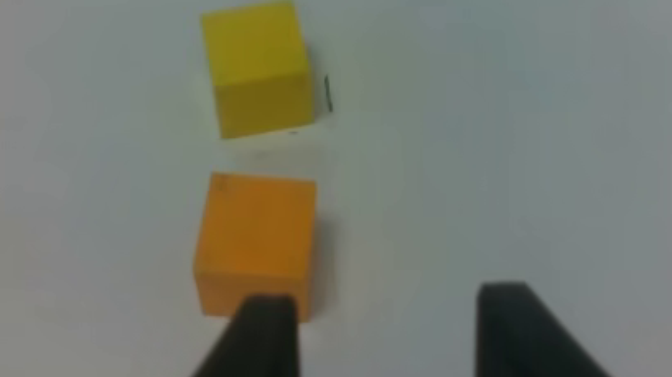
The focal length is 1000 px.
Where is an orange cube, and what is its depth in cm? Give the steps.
Position in the image: (256, 242)
Endpoints: (197, 243), (316, 251)
Size in pixels = √((316 - 197)² + (251 - 243)²) = 119 px
Actual size ≈ 4.3 cm
Distance from the camera = focal length × actual size / size in pixels = 1000 × 4.3 / 119 = 36.1 cm
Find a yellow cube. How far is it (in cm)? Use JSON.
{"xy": [256, 69], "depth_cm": 40.9}
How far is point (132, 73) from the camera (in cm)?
45.5
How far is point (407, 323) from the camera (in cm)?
38.2
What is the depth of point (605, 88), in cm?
45.6
